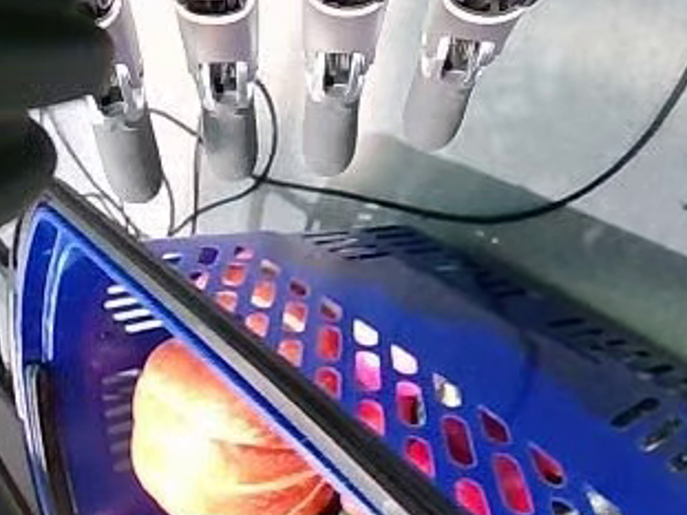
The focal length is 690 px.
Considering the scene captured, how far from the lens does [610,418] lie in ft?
1.14

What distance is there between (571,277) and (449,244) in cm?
10.5

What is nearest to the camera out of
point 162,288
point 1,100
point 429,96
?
point 1,100

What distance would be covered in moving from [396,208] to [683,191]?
9.00 inches

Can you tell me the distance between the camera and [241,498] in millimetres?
407

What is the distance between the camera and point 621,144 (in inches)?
19.99

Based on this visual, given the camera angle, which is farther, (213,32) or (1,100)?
(213,32)

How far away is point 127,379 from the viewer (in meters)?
0.51

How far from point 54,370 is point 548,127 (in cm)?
39.7

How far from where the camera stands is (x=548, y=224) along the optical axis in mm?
541

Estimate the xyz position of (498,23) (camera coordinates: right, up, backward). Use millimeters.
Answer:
(30, 45, -150)

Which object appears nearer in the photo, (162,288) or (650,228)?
(162,288)

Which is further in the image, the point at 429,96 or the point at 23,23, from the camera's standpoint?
the point at 429,96

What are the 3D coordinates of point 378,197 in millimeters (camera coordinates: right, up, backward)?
(31, 51, -648)

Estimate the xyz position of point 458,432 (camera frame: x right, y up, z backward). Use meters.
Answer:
(0.048, -0.074, -0.296)

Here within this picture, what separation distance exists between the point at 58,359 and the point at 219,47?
0.39 m

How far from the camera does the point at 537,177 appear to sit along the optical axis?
54.4cm

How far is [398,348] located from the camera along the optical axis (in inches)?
14.00

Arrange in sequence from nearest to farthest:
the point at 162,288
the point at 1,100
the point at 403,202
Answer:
the point at 1,100
the point at 162,288
the point at 403,202

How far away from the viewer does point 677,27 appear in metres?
0.48

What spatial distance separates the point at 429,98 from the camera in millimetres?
182

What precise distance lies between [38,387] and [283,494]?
19.7 cm

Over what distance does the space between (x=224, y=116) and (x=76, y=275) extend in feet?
1.03
